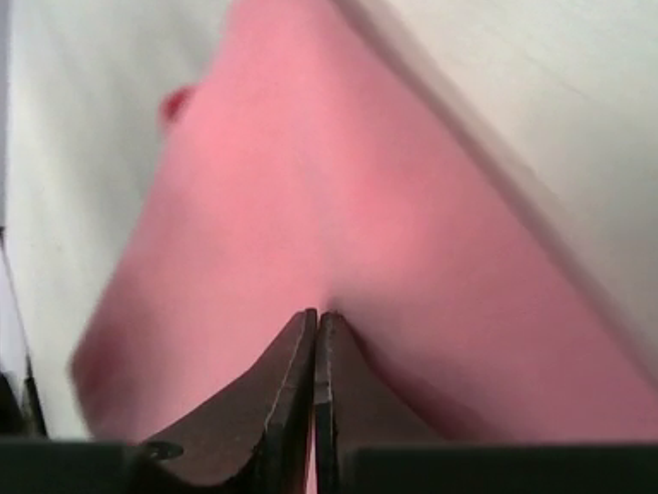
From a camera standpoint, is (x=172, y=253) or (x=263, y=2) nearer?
(x=263, y=2)

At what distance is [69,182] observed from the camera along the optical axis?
0.471 meters

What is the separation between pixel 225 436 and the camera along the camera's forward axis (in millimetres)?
79

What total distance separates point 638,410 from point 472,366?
0.031 meters

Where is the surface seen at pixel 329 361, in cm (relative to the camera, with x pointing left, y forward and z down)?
(0.0, 10.9, 1.8)

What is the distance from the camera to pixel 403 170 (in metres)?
0.140

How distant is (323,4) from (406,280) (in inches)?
2.89

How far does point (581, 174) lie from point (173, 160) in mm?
142

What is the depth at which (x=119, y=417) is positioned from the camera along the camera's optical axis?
0.810 feet

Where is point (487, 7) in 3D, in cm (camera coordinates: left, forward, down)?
(-3.0, 12.7, -4.6)

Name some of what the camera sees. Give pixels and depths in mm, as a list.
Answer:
- pink t-shirt [312,198]: 163 mm

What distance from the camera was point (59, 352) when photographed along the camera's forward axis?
0.552 m

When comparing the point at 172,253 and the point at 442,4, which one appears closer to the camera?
the point at 442,4

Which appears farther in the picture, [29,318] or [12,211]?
[12,211]

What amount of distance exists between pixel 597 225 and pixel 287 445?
65 mm

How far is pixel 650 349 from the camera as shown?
0.103m

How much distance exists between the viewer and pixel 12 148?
0.701 m

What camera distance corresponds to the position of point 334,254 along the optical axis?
0.507 feet
